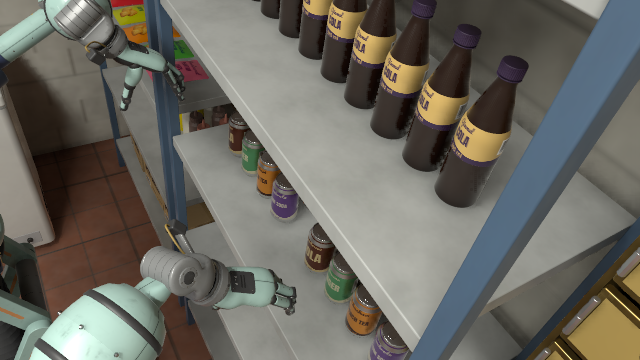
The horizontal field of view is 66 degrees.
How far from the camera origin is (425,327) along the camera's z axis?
572 millimetres

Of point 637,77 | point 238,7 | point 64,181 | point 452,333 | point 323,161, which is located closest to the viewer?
point 637,77

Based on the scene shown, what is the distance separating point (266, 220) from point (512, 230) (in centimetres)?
86.6

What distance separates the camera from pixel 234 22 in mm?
1027

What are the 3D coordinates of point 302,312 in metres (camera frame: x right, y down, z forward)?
(-0.037, 0.278, 1.039)

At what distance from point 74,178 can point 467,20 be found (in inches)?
90.22

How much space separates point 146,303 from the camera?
1.921 feet

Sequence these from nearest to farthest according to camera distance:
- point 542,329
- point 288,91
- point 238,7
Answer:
1. point 288,91
2. point 542,329
3. point 238,7

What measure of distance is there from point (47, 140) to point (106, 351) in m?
2.48

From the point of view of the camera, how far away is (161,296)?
0.62 meters

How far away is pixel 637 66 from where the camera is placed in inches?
11.40

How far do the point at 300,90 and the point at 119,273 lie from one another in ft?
5.59

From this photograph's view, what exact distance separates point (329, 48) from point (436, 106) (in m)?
0.27

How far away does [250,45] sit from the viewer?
970 mm

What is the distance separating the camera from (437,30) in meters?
1.04

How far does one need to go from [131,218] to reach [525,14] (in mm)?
2118

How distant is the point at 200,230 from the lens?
1.69 metres

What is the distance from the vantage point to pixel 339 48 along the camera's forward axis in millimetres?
862

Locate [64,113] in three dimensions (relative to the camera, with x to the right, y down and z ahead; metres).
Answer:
(-1.344, -0.350, 2.602)

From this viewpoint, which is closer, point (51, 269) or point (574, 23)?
point (574, 23)

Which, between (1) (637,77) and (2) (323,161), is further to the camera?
(2) (323,161)

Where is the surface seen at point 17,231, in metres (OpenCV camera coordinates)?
(-1.293, 0.220, 2.115)
